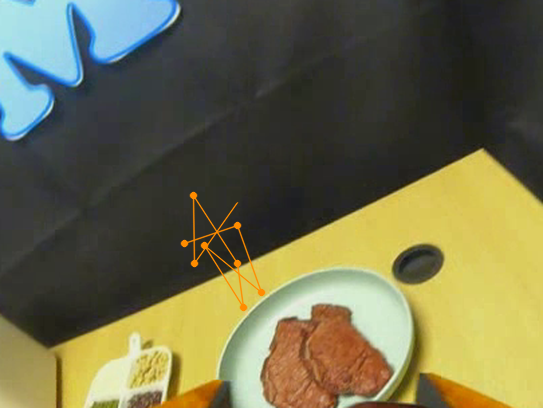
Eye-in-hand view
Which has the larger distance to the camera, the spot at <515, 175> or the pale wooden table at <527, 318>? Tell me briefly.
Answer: The spot at <515, 175>, I'd say.
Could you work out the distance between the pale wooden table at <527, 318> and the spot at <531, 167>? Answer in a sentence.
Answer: That's roughly 39.4 cm.
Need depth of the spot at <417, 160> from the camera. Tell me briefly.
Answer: Looks like 63.0 cm.
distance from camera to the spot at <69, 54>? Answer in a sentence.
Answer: The depth is 54.3 cm.
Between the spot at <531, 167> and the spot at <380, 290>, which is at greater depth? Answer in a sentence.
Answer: The farther one is the spot at <531, 167>.
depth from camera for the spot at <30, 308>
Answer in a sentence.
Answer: The spot at <30, 308> sits about 72.3 cm away.
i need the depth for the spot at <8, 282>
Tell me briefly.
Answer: Maybe 69.5 cm.
